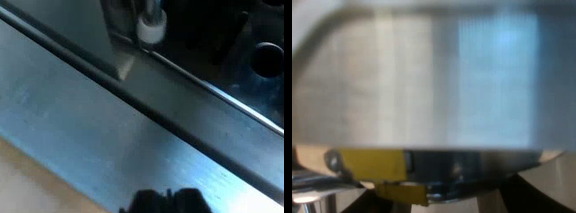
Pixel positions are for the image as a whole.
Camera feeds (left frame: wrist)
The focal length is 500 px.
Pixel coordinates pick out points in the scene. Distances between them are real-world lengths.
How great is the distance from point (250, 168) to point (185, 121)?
0.04m

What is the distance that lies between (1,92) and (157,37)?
0.09 metres

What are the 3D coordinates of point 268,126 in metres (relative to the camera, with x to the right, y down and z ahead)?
(0.063, 0.010, 0.248)

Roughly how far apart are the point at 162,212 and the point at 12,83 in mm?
173

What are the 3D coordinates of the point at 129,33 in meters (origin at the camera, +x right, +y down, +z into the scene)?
(-0.006, -0.034, 0.233)

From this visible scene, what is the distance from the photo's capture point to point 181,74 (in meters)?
0.26

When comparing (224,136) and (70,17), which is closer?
(70,17)

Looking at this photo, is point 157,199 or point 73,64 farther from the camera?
point 73,64

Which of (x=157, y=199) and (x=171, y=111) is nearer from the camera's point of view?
(x=157, y=199)

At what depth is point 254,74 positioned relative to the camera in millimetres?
254

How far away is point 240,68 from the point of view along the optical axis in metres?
0.26

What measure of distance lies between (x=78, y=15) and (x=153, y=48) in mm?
52

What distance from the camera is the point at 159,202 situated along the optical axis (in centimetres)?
10.8

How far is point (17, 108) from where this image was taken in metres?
0.26

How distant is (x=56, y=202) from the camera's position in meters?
0.29

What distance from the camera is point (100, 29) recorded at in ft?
0.70

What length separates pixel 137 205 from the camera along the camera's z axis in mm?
105

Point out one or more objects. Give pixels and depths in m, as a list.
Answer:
- dark drip tray (277, 32): 0.261 m
